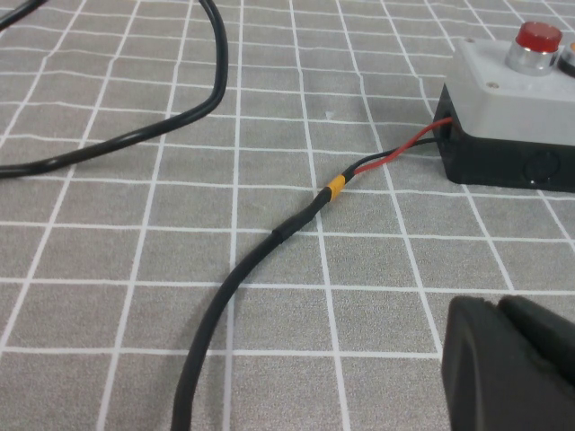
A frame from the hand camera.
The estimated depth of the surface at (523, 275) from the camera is 0.293 metres.
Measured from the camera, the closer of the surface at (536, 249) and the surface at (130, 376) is the surface at (130, 376).
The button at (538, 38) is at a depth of 0.310 metres.
